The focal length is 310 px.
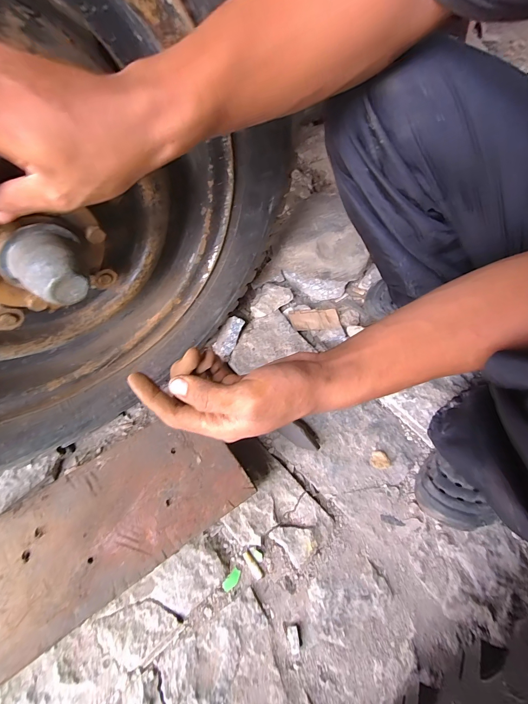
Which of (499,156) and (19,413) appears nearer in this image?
(499,156)

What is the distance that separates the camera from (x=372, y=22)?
21.5cm

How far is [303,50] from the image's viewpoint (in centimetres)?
21.1

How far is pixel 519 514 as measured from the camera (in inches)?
7.06

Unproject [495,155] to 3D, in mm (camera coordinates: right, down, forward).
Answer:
(248, -212, 318)

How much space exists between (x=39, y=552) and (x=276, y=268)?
581 mm

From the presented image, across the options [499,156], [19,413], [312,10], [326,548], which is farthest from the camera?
[326,548]

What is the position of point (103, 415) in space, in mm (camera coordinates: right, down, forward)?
(-241, 93, 480)

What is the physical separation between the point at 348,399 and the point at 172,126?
224mm

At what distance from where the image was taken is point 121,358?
0.462m

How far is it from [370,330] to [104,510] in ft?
1.258

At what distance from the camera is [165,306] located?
464mm

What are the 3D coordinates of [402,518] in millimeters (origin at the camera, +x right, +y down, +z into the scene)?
(205, 244, 463)

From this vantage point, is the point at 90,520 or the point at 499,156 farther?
the point at 90,520

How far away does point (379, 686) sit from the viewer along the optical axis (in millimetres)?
377

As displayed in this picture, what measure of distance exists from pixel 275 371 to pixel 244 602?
0.372 meters

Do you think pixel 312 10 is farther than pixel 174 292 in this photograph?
No

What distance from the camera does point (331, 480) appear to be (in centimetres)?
49.0

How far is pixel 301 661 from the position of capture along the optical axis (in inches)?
15.61

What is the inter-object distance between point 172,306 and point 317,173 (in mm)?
641

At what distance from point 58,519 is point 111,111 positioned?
0.438m

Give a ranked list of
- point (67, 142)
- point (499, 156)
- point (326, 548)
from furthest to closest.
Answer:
point (326, 548), point (499, 156), point (67, 142)

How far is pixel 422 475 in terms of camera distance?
1.516ft
